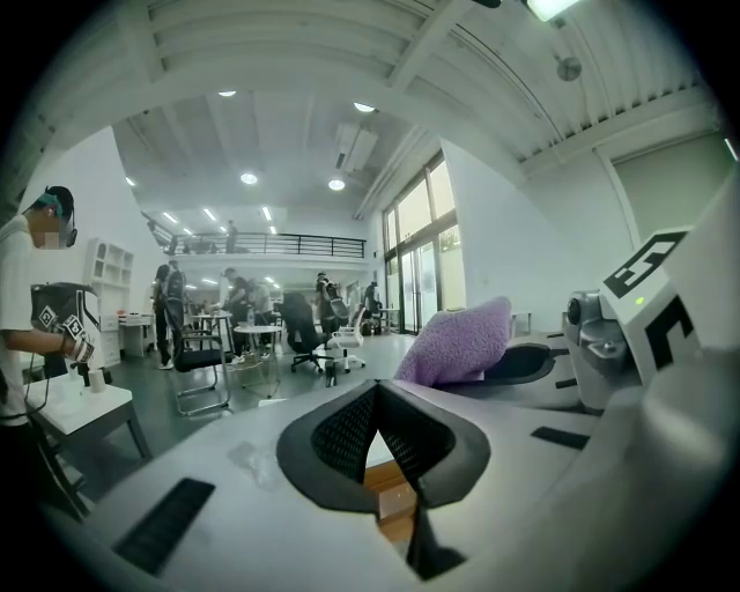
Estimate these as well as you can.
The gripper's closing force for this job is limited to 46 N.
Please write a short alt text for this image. Fisheye view from a gripper in a bright, busy indoor workspace.
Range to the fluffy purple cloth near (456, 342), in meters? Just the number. 0.10
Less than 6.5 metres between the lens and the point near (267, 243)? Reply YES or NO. YES
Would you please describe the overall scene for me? This is a wide fisheye view of a large, high-ceilinged white room with tables, chairs and several people standing around. Tall windows let in light on one side, and an upper level with a dark railing is at the back. In the foreground are the grey and black parts of a gripper, with a fluffy purple item beside them.
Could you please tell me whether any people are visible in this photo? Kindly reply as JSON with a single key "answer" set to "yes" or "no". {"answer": "yes"}
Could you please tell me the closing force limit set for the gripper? 46 N
